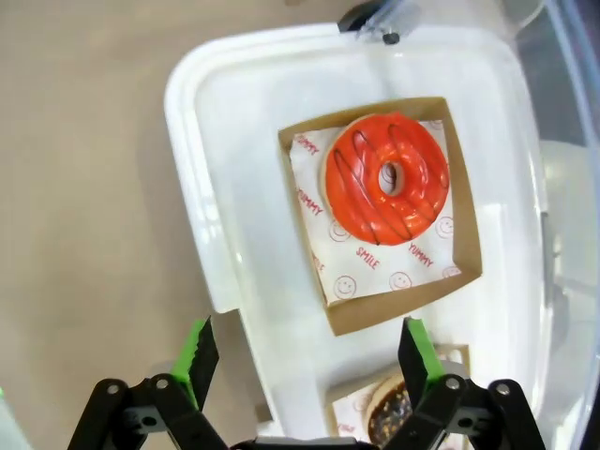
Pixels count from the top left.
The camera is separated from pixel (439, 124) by 0.234 metres.
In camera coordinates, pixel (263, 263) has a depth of 0.241 metres.
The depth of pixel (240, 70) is 0.215 metres.
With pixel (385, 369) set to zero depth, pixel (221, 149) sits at -0.040 metres.
